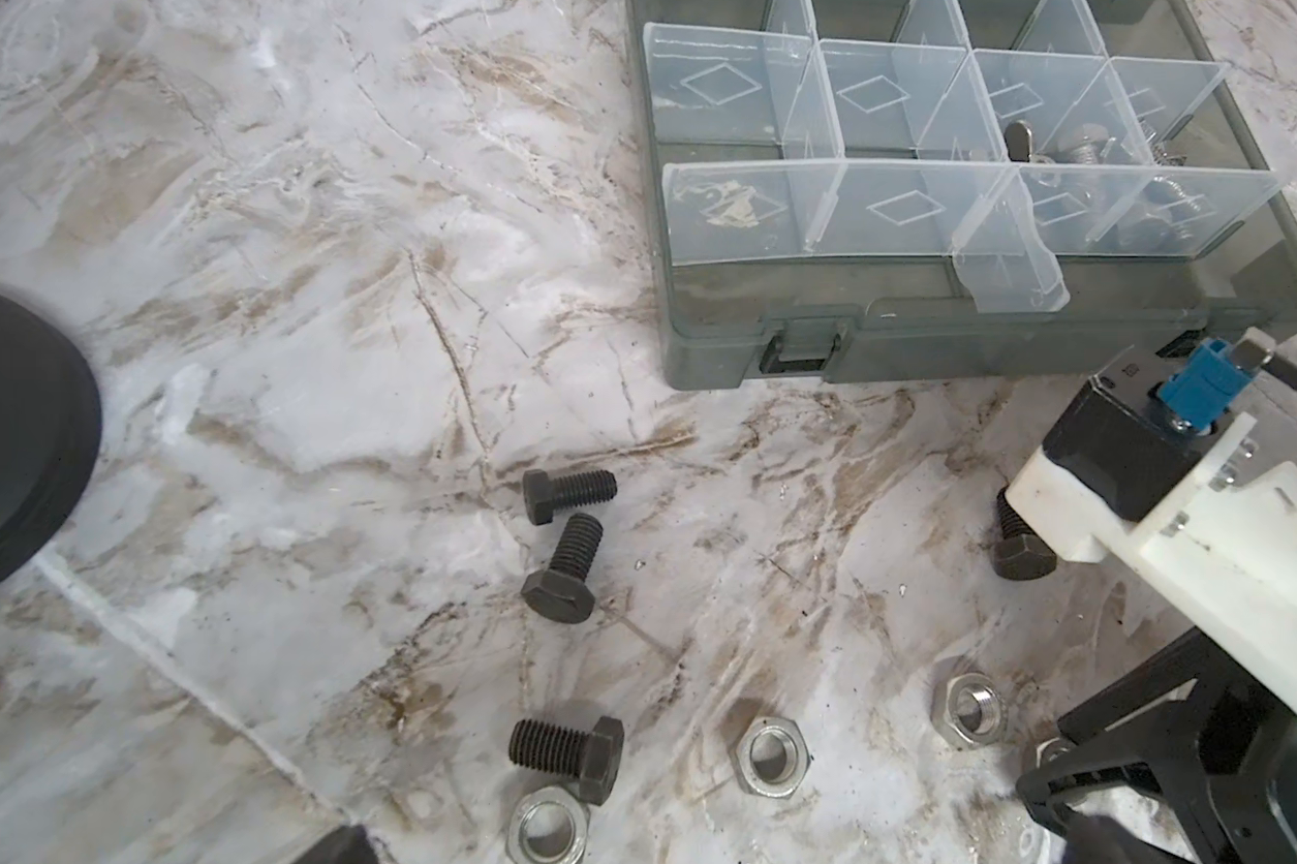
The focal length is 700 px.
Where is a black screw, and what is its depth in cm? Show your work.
Location: (554, 587)
Endpoints: (545, 615), (603, 531)
Apparent span = √((603 − 545)² + (615 − 531)²) = 102 px
Real span ≈ 3.3 cm
Depth = focal length × real span / apparent span = 700 × 3.3 / 102 = 22.6 cm
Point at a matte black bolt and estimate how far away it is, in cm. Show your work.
Location: (582, 756)
Endpoints: (510, 738), (618, 765)
Apparent span = √((618 − 510)² + (765 − 738)²) = 111 px
Real span ≈ 3.6 cm
Depth = focal length × real span / apparent span = 700 × 3.6 / 111 = 22.7 cm
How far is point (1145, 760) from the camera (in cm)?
18.1
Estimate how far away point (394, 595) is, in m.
0.239
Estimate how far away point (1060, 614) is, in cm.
28.1
